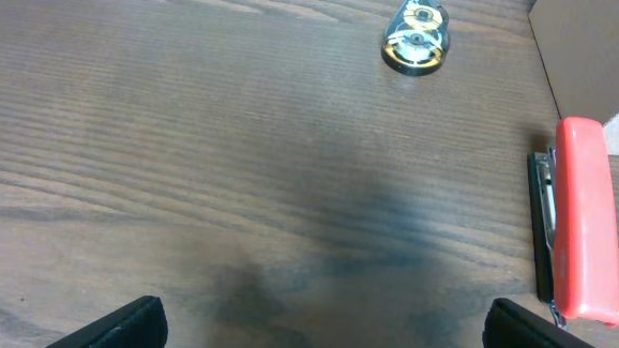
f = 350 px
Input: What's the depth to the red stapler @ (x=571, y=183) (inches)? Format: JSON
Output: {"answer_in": 6.5}
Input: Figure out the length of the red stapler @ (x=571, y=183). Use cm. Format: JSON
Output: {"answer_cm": 9.8}
